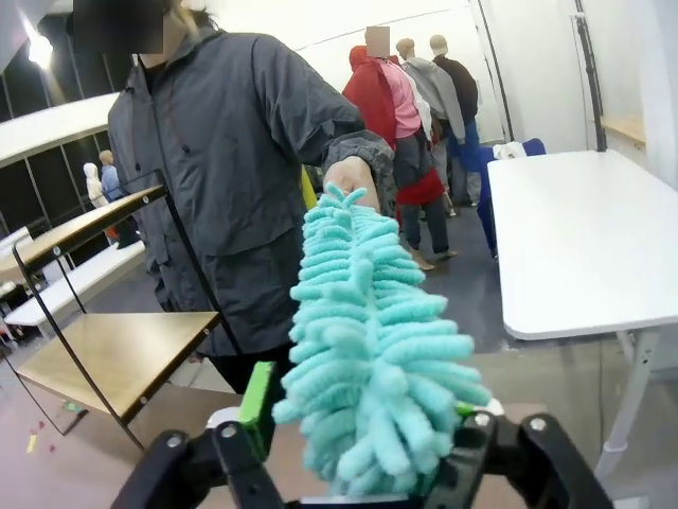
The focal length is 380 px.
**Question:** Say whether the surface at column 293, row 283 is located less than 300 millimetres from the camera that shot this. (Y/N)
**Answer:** N.

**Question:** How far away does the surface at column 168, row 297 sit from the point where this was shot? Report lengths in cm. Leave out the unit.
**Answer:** 76.0

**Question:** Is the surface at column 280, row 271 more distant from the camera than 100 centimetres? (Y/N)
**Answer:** N.

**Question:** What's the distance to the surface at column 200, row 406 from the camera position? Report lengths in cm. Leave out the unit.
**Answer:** 56.8

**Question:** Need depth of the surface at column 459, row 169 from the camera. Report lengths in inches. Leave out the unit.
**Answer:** 123.1

